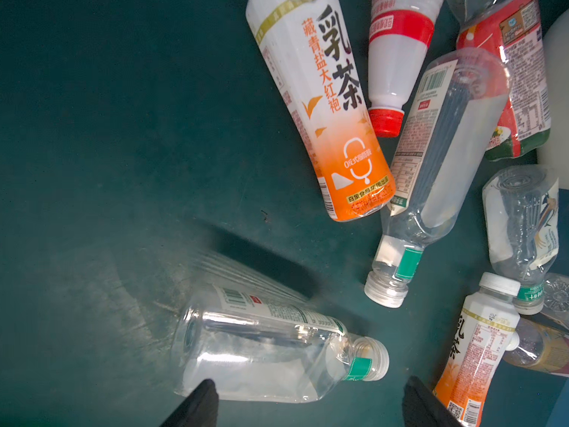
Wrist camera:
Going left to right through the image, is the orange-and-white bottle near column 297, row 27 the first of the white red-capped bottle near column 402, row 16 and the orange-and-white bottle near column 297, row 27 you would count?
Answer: yes
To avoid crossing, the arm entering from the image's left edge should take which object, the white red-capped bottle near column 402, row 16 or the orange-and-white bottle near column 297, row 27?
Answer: the orange-and-white bottle
